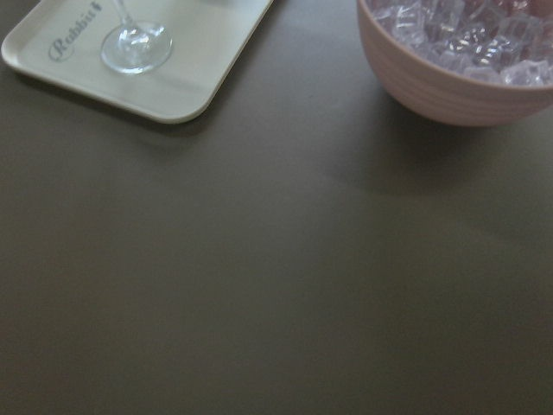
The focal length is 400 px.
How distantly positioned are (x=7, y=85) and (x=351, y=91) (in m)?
0.353

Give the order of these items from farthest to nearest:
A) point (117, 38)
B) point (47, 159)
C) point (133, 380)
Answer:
1. point (117, 38)
2. point (47, 159)
3. point (133, 380)

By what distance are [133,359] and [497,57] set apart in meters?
0.364

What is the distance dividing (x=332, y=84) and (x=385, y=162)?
105 mm

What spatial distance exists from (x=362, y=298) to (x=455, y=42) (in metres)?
0.233

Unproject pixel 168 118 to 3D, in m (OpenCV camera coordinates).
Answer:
(-0.101, -0.085, 0.373)

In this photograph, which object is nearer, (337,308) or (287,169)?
(337,308)

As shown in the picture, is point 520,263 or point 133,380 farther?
point 520,263

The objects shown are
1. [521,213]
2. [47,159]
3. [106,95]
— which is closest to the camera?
[521,213]

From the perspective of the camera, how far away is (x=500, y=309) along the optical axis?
0.277m

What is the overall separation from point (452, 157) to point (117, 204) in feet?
0.938

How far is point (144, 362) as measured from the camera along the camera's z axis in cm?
26.7

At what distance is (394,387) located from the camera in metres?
0.254

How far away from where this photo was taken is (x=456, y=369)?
0.259 metres

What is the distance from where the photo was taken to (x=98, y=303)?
29.0 cm

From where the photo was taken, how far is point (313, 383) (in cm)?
25.7

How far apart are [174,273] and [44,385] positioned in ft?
0.357

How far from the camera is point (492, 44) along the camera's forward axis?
334 millimetres

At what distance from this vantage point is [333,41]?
0.429 m

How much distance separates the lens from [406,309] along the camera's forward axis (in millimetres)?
280

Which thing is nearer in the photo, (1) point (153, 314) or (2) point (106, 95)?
(1) point (153, 314)

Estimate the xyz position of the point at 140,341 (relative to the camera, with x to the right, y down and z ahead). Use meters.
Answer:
(-0.093, 0.090, 0.275)

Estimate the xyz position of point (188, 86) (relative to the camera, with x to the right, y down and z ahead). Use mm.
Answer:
(-88, -122, 400)
